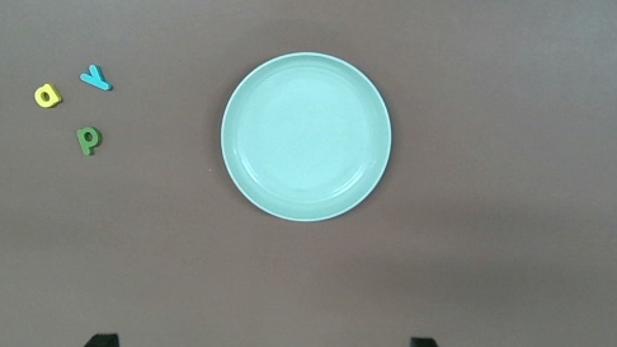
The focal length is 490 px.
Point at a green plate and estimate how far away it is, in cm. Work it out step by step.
Pixel: (305, 136)
Edges: (221, 137), (391, 137)
Size in the image = 391 − 221 = 170 px
Physical size ≈ 19.9 cm
Depth = focal length × physical size / size in the image = 490 × 19.9 / 170 = 57.4 cm
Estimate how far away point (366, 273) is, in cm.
63.0
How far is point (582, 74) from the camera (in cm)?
57.8
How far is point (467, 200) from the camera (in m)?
0.609
